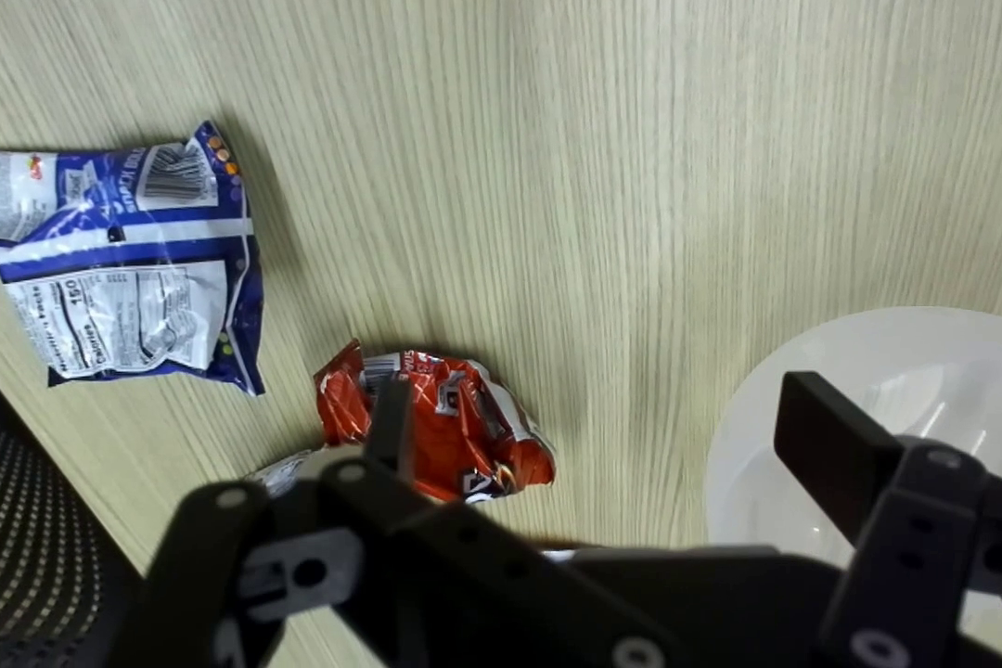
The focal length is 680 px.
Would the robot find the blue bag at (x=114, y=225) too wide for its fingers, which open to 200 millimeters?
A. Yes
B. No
B. No

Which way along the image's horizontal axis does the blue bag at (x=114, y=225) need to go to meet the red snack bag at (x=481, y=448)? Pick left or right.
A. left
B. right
B. right

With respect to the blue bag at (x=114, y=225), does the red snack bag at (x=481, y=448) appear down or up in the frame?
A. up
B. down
B. down

